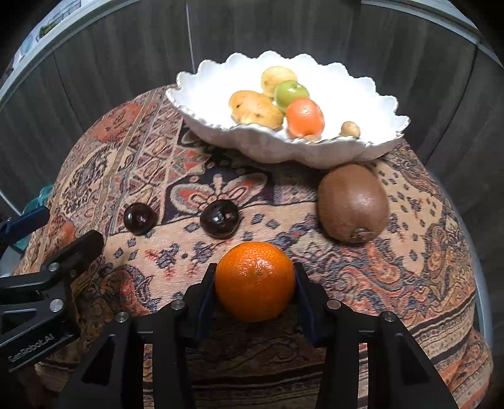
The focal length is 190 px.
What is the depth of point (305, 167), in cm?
18.7
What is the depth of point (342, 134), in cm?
20.4
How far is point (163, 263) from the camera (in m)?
0.132
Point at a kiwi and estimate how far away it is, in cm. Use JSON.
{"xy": [352, 205], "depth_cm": 11.4}
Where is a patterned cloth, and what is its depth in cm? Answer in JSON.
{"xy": [139, 154], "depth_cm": 20.0}
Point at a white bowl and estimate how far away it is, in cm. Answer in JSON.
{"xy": [202, 94], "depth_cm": 21.2}
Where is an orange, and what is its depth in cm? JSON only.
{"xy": [254, 276], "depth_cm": 9.2}
